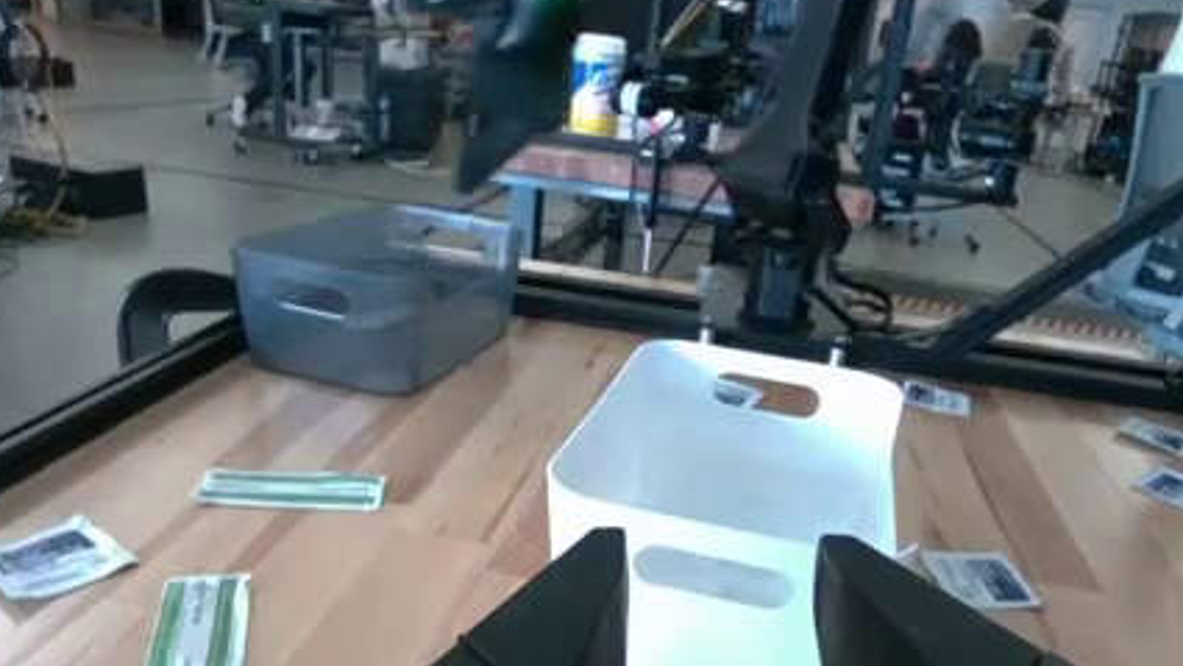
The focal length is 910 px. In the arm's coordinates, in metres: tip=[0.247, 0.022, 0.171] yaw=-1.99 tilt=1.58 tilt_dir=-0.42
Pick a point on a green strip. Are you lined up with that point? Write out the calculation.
Green strip: pixel (171, 586)
Spot straight below the gripper: below the image
Gap right in the image ≈ -0.202 m
Gap up in the image ≈ 0.240 m
Image right, in the arm's axes = (cos(yaw), sin(yaw)) = (cos(-1.99), sin(-1.99)) = (-0.407, -0.913)
Image up, in the arm's axes = (-sin(yaw), cos(yaw)) = (0.913, -0.407)
Move = gap right × image right + gap up × image up = -0.202 × (-0.407, -0.913) + 0.240 × (0.913, -0.407) = (0.301, 0.087) m
New position = tip + move = (0.247, 0.022) + (0.301, 0.087) = (0.548, 0.109) m
Distance to move = √(0.301² + 0.087²) = 0.313 m
Lined up (within 0.02 m)? 0.313 ≥ 0.02, so no
